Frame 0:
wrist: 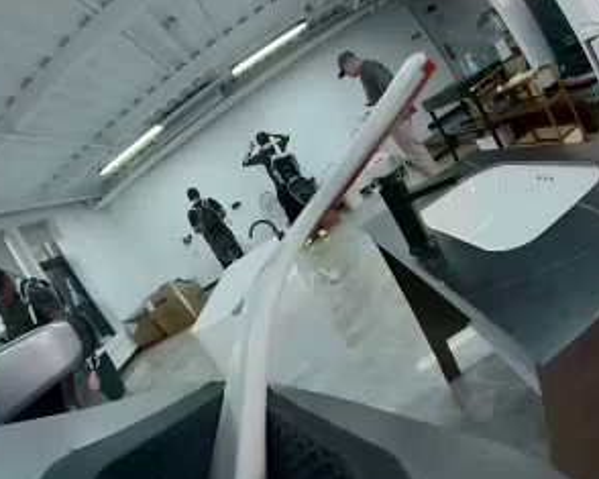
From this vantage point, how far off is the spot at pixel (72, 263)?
397 cm
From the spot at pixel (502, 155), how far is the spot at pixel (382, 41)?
498 cm
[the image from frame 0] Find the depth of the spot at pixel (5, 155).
229 cm
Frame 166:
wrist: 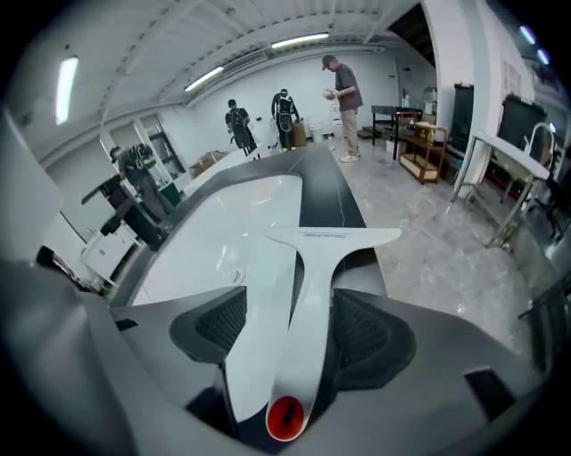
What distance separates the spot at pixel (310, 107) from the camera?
312 cm
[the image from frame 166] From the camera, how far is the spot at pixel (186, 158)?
359 cm
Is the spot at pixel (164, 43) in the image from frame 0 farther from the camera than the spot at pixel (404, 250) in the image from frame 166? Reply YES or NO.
YES
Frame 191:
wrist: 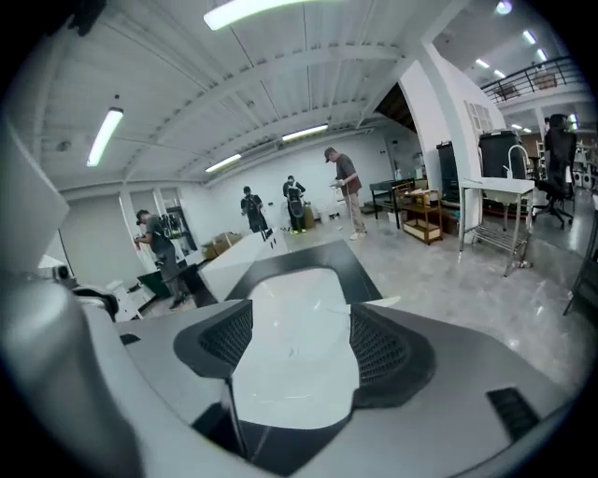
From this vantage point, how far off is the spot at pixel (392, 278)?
127 cm
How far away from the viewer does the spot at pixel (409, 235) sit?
192 cm
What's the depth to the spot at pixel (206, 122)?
194 cm
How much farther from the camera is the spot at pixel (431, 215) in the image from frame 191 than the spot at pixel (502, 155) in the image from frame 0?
92 cm
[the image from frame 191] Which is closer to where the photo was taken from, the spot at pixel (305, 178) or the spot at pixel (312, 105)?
the spot at pixel (312, 105)
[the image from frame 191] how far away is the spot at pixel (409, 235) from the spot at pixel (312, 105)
325 cm
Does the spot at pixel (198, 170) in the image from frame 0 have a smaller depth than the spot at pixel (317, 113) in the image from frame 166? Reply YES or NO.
NO
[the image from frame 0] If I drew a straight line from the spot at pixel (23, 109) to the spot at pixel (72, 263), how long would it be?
289 cm
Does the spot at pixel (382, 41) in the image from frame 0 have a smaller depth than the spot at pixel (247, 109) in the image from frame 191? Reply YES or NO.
NO
